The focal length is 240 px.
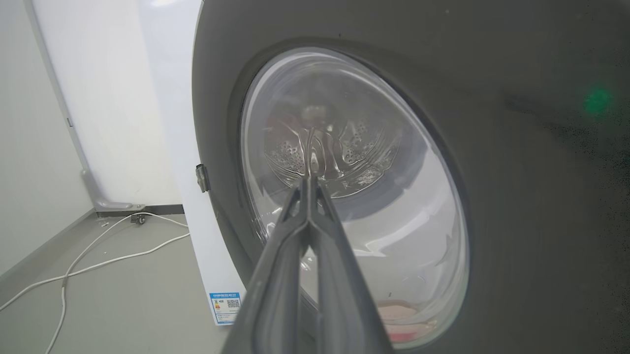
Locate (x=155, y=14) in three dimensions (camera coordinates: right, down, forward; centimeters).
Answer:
(-22.7, -22.8, 33.9)

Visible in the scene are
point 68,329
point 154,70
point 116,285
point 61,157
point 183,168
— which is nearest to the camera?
point 154,70

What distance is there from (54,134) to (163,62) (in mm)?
907

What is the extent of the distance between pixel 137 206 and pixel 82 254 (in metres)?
0.26

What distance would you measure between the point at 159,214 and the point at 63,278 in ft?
1.34

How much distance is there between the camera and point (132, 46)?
2.765ft

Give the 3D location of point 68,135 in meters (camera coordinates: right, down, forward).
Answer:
(-0.986, -0.145, 0.936)

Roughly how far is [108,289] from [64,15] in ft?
3.13

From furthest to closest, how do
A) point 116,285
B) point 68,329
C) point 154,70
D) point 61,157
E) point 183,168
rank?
point 61,157, point 116,285, point 68,329, point 183,168, point 154,70

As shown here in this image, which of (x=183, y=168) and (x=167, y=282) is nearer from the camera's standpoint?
(x=183, y=168)

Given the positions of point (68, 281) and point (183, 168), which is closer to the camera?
point (183, 168)

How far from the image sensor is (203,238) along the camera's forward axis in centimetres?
49.5

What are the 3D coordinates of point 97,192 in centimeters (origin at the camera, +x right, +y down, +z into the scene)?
(-97.1, 9.6, 106.3)

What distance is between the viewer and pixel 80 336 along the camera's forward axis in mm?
607

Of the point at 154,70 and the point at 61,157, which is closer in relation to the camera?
the point at 154,70

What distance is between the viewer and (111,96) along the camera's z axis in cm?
90.8

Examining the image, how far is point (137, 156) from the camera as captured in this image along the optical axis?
1.01 metres

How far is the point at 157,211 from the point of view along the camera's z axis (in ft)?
3.70

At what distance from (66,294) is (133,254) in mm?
215

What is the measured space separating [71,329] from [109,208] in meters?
0.57

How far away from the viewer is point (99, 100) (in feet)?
2.98

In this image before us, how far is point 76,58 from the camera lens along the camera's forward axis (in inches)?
33.20

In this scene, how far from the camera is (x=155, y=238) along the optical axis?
980 mm
